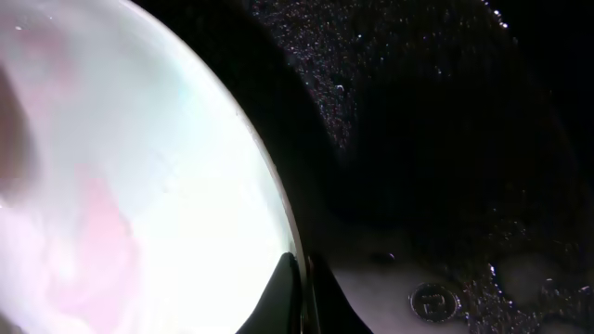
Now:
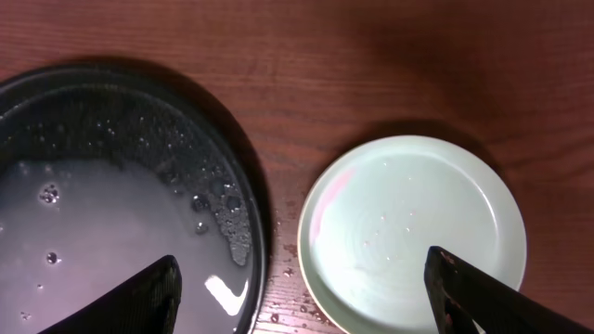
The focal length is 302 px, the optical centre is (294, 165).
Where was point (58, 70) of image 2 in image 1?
out of view
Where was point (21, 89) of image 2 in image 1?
out of view
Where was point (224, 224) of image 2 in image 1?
out of view
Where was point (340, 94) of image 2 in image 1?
out of view
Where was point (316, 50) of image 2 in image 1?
out of view
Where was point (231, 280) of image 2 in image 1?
out of view
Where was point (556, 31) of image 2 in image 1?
out of view
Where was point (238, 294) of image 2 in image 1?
out of view
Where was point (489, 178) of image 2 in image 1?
out of view
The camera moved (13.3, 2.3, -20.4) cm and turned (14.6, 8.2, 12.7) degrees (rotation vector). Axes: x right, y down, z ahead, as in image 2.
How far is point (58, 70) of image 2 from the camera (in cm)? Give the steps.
Same point in image 1: out of view, so can't triangulate
Estimated depth ≈ 29.3 cm
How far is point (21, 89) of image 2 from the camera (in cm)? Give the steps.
Same point in image 1: out of view, so can't triangulate
Estimated depth ≈ 30.0 cm
